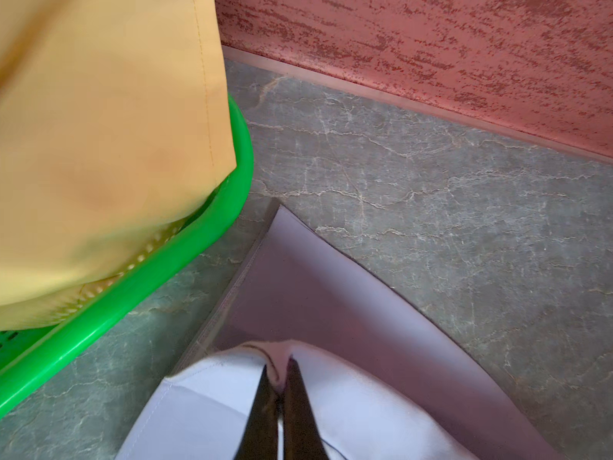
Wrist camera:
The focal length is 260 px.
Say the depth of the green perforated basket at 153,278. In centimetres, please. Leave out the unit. 13.5
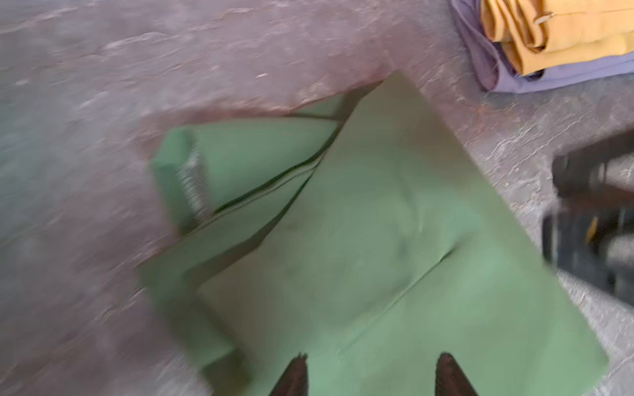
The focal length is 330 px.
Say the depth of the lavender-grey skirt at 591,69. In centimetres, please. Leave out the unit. 26.9
